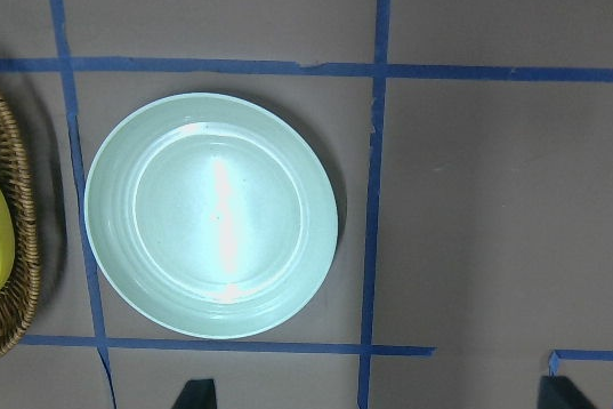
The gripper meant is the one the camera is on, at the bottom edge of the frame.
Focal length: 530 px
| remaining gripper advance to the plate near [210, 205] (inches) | 11 |
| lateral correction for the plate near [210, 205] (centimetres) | left by 12 |
